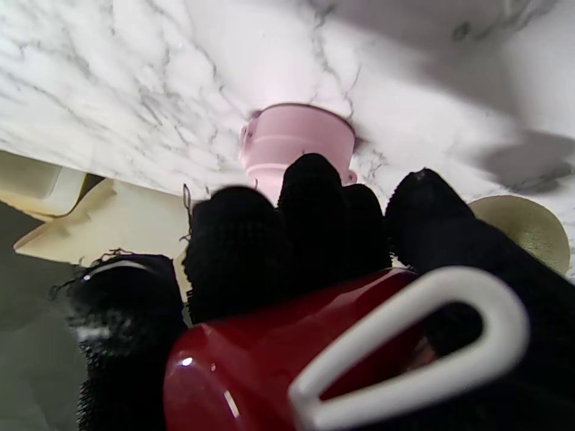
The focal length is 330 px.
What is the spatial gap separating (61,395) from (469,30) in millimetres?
634

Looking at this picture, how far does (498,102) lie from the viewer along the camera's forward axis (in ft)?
0.48

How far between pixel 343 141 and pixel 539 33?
3.98 inches

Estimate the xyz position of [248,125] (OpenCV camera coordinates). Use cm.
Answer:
(-2.4, -5.6, 20.5)

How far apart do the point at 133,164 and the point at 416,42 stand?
34.6 centimetres

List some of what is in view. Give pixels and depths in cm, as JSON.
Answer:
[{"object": "pink lid", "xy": [297, 141], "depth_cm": 18.1}]

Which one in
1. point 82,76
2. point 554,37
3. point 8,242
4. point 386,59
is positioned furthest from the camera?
point 8,242

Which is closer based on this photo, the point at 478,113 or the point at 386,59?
the point at 386,59

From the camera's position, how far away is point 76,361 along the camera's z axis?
19.52 inches

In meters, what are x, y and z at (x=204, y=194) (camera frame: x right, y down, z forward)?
(-0.112, -0.029, 0.449)

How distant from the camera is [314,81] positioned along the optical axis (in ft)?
0.54

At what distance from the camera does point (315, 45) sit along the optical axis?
14.0 centimetres

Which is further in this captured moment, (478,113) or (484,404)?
(478,113)

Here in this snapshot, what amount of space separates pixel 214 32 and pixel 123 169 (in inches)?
12.60

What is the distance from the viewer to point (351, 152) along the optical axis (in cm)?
20.4

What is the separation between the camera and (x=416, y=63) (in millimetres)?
137

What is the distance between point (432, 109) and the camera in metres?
0.16

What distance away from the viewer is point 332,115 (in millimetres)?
189
